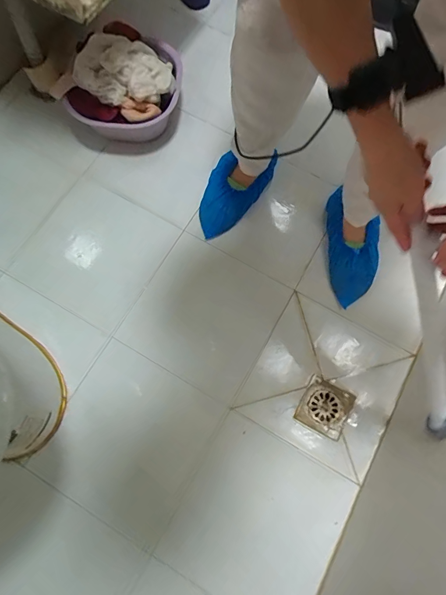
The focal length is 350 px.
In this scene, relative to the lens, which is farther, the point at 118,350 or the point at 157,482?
the point at 118,350

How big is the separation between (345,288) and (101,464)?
0.625 metres

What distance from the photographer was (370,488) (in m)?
0.654

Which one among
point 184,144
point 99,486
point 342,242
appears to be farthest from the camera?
point 184,144

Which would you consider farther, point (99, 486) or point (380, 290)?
point (380, 290)

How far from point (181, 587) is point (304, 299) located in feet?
1.980

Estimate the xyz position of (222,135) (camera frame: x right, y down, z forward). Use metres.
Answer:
(-0.002, -0.502, 1.078)

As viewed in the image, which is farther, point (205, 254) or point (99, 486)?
point (205, 254)

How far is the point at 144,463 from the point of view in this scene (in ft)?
2.275

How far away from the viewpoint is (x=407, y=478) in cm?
59.5

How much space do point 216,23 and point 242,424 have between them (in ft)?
3.631

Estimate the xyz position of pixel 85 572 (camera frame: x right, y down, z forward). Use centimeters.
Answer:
(-24.2, 48.6, 61.5)

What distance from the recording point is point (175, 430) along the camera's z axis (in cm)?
72.0

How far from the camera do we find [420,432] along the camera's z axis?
1.995ft

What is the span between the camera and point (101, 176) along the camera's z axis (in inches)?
33.19

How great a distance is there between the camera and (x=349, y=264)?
2.528ft

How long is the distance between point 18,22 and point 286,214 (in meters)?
0.724

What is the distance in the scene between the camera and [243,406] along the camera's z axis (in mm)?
724

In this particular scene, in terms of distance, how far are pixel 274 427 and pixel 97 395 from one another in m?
0.374

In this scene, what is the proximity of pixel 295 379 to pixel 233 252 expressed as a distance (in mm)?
323

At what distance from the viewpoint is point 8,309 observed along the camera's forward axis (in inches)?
29.64

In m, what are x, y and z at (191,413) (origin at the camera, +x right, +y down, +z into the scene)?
(-0.066, 0.243, 0.730)

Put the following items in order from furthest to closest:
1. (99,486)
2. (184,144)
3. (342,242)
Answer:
(184,144) > (342,242) > (99,486)
